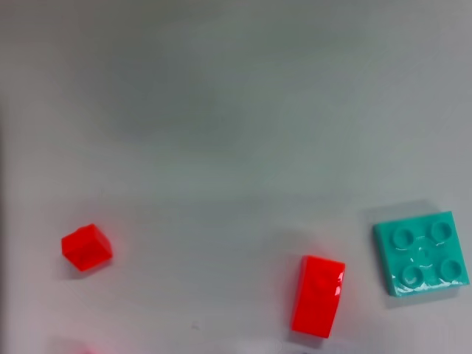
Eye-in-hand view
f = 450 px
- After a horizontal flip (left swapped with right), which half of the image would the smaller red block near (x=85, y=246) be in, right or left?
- Right.
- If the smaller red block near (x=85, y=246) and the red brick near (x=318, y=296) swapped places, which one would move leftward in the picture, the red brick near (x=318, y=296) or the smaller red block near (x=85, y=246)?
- The red brick.
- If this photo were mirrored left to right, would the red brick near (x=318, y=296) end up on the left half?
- Yes.
